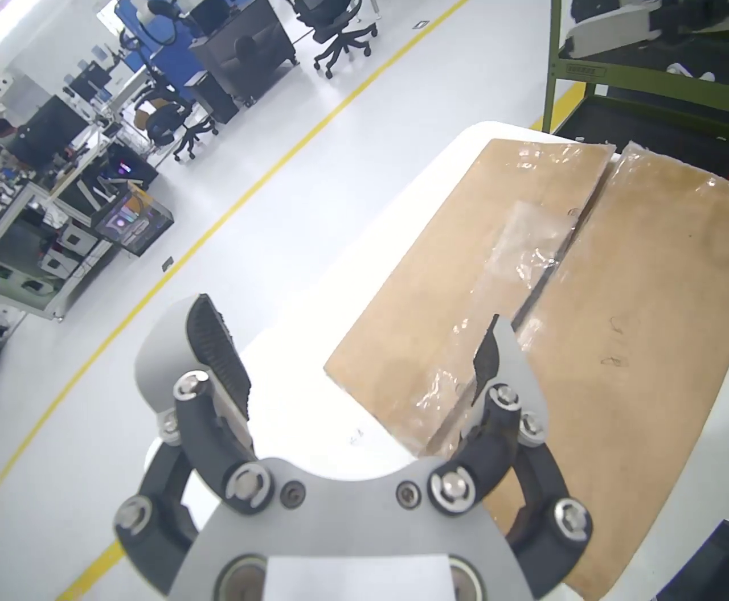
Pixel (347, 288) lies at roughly 49.6 centimetres from the camera.
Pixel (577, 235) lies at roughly 21.4 centimetres from the camera.
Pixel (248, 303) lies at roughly 152.3 centimetres from the camera.
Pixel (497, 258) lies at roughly 23.5 centimetres from the camera.
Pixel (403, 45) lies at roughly 216.0 centimetres from the camera.
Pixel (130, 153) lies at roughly 296.5 centimetres from the camera.
